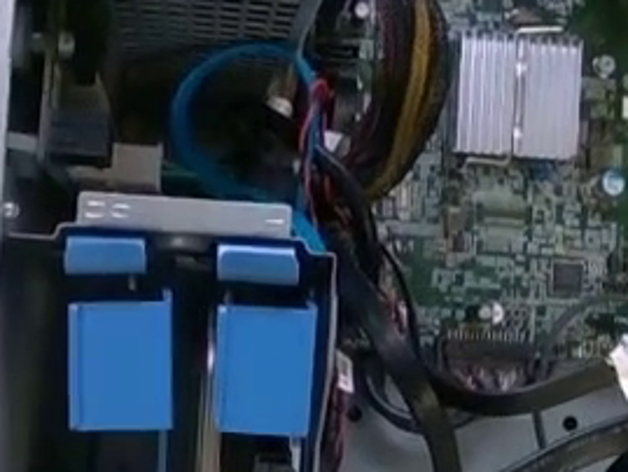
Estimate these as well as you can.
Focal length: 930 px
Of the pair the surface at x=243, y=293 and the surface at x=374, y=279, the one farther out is the surface at x=374, y=279.
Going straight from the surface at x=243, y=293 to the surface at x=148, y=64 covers 10.4cm.
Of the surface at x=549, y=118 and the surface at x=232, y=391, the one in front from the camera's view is the surface at x=232, y=391.
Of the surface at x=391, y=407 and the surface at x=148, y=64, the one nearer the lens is the surface at x=148, y=64.
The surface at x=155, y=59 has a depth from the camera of 26.5cm.
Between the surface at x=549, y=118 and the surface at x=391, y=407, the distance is 11.6cm.
